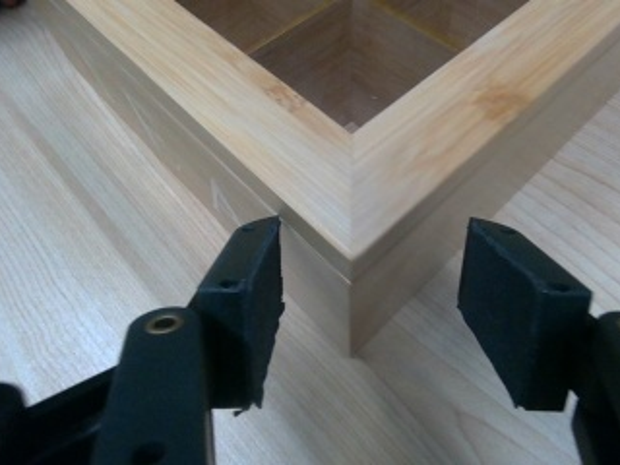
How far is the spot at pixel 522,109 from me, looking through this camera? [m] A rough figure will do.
0.11 m, roughly.

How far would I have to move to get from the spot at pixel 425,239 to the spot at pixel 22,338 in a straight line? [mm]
~165 mm

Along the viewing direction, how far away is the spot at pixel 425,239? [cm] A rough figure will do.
Roughly 12 cm.

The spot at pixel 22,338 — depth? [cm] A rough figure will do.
About 18 cm from the camera.

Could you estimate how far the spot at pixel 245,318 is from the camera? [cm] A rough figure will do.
The camera is 7 cm from the spot at pixel 245,318.

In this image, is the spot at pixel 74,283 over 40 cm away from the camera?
No.

